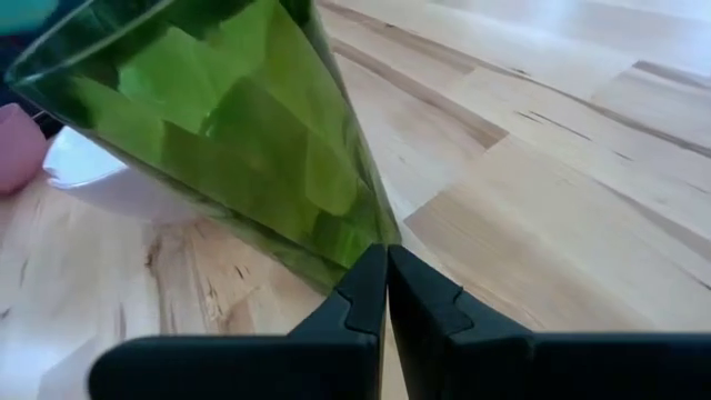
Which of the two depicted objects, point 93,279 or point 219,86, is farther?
point 93,279

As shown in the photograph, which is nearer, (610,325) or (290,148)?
(290,148)

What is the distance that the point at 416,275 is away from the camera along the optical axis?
84mm

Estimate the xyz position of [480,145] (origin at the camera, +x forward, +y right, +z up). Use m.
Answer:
(0.227, 0.078, 0.036)

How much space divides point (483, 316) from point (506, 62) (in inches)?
9.91

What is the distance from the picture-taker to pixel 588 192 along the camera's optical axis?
0.595 ft

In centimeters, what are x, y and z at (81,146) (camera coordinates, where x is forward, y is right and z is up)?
(26.4, -20.2, 4.1)

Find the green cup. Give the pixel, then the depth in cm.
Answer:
(234, 133), 10.1 cm

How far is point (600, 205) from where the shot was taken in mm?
175

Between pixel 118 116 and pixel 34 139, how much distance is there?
576 millimetres

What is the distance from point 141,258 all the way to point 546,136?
0.308 meters

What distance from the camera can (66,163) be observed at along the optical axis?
0.246 m

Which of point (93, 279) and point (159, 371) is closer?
point (159, 371)

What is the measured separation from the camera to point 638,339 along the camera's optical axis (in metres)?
0.036

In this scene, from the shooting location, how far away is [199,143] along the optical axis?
99 millimetres

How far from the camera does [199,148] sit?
0.100 meters

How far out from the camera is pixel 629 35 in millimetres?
237

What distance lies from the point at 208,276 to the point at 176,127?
0.179 m
